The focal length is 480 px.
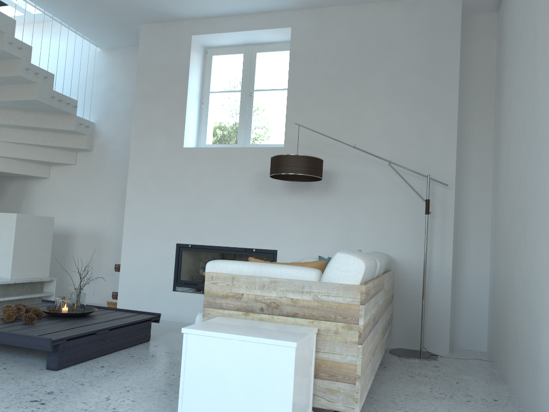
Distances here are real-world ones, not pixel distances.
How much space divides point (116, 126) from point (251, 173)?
2229 millimetres

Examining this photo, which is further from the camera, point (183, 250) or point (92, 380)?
point (183, 250)

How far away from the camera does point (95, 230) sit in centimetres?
595

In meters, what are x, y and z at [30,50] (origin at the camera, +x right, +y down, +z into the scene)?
(-2.61, -1.72, 5.08)

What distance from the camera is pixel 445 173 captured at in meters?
4.24

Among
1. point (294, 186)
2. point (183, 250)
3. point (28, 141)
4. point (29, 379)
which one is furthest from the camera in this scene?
point (28, 141)

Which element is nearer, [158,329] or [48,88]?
[158,329]

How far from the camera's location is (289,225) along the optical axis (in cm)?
464

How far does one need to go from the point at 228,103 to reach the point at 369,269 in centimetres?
341

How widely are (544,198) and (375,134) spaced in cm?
217

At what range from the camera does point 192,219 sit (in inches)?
195

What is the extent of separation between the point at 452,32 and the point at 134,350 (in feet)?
12.6

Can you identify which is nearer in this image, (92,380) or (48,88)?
(92,380)

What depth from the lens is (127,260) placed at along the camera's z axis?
5.16m

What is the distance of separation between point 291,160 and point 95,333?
2.02 meters

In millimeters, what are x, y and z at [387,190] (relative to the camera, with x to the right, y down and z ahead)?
(1046, -196, 4385)

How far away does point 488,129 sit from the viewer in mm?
4532

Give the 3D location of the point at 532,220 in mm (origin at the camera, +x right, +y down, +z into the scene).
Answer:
(1477, 50, 2725)

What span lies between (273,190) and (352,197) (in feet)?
2.57

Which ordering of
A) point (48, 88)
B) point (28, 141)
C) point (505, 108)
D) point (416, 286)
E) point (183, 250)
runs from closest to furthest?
point (505, 108) < point (416, 286) < point (183, 250) < point (48, 88) < point (28, 141)

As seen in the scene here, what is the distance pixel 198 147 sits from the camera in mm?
5013

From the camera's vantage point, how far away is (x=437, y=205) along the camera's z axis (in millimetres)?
4242

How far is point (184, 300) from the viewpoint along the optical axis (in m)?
4.92
